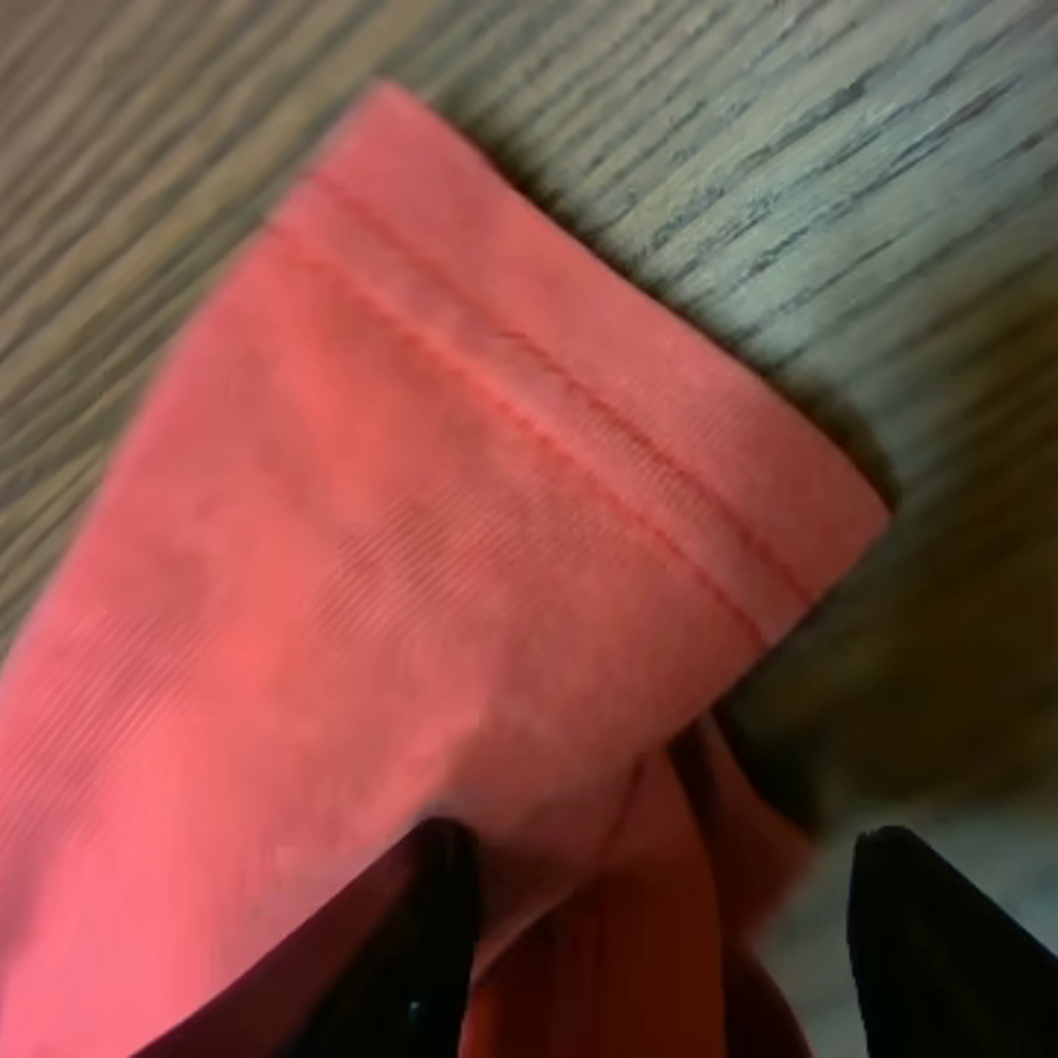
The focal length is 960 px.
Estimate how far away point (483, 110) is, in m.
0.106
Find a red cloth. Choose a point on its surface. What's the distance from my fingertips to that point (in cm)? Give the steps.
Where the fingertips would meet: pixel (656, 875), depth ≈ 9.5 cm
Red cloth: pixel (468, 527), depth ≈ 10.6 cm
Ahead = object depth - fingertip depth = 10.6 - 9.5 = 1.1 cm
Right of the fingertips ≈ -2.1 cm
Down from the fingertips ≈ -3.5 cm
Straight-line distance = √(ahead² + right² + down²) = √(1.1² + (-2.1)² + (-3.5)²) = 4.2 cm
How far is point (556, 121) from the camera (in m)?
0.104
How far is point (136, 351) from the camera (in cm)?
12.9
